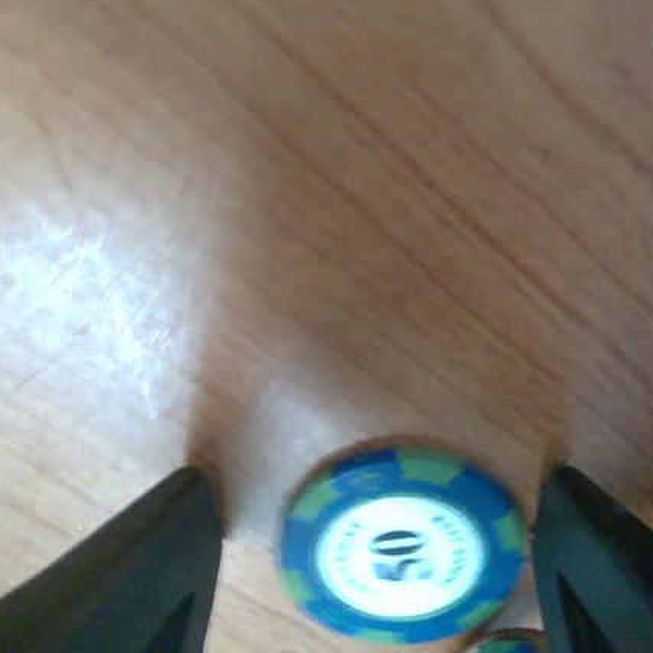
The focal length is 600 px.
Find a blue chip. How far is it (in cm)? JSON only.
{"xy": [406, 541], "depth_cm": 9.3}
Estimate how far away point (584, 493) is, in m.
0.078
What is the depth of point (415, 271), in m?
0.082
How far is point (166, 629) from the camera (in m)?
0.079
